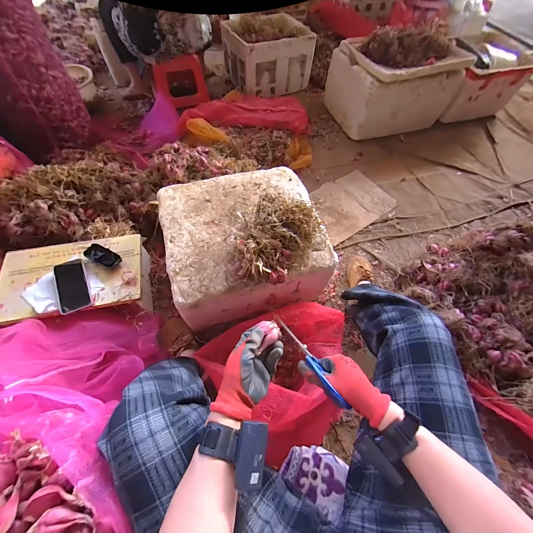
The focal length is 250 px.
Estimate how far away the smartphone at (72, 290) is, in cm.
69.0
